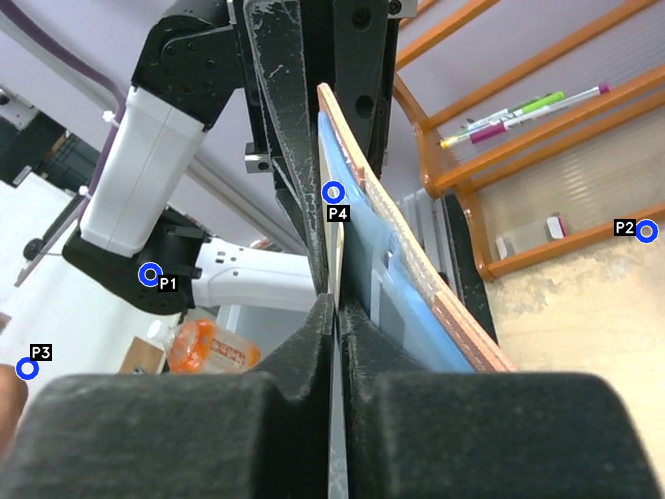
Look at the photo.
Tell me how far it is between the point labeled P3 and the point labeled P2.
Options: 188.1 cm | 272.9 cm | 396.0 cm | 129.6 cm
272.9 cm

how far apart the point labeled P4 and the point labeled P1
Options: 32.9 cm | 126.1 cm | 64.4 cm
32.9 cm

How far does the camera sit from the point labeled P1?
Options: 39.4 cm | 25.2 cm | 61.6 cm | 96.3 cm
39.4 cm

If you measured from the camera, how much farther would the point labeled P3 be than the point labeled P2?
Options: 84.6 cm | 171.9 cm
171.9 cm

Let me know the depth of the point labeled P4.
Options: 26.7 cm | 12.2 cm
12.2 cm

